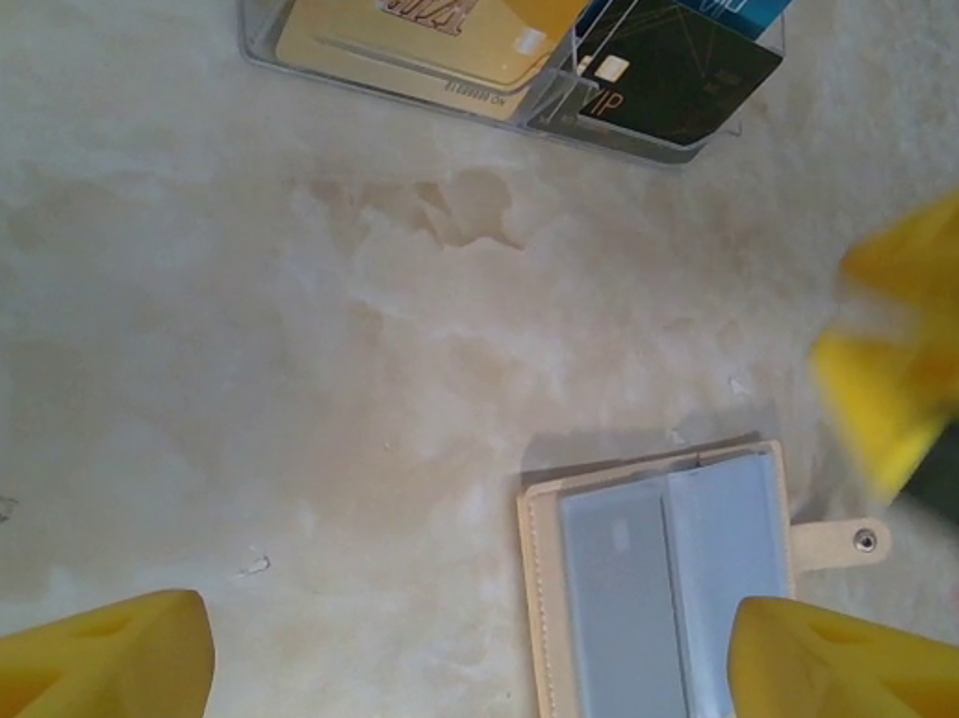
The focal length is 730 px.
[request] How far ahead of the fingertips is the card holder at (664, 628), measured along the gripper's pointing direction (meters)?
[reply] I'd say 0.125 m.
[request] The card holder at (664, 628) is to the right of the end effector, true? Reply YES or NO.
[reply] YES
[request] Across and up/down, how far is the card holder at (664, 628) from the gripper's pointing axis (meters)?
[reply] You'd move 0.071 m to the right and 0.129 m down.
